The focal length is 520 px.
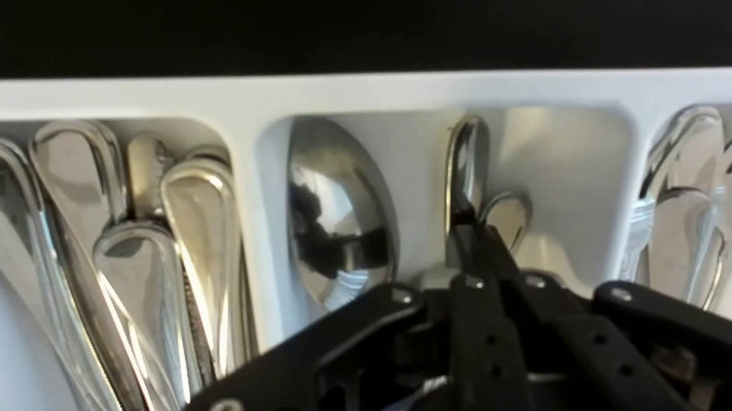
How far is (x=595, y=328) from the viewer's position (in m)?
0.100

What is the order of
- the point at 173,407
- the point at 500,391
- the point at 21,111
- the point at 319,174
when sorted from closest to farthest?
the point at 500,391
the point at 21,111
the point at 319,174
the point at 173,407

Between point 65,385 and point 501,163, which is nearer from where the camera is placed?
point 501,163

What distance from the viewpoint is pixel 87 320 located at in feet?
0.558

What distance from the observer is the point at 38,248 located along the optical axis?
0.160 meters

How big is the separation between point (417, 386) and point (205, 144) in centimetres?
9.0

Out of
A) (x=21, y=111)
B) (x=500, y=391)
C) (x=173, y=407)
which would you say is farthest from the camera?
(x=173, y=407)

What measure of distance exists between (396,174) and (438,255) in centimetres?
3.3

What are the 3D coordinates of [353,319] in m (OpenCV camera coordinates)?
(-0.003, 0.025, 0.112)

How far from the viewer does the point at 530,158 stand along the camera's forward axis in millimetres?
161

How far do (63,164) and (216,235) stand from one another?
4.6cm

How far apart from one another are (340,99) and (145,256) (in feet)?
0.274

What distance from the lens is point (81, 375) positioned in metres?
0.180

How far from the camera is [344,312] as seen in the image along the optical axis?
0.115 metres

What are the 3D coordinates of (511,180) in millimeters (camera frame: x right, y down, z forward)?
(46, -8, 165)

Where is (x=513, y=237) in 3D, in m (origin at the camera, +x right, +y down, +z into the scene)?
(0.048, 0.011, 0.170)

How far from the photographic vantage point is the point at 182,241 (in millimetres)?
157

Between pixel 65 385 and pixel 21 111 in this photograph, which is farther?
pixel 65 385

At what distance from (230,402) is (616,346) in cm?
6.9

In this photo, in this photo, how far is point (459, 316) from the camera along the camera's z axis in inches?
4.23

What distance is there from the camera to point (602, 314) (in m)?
0.117

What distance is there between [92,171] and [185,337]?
0.060m

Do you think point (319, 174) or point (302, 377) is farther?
point (319, 174)
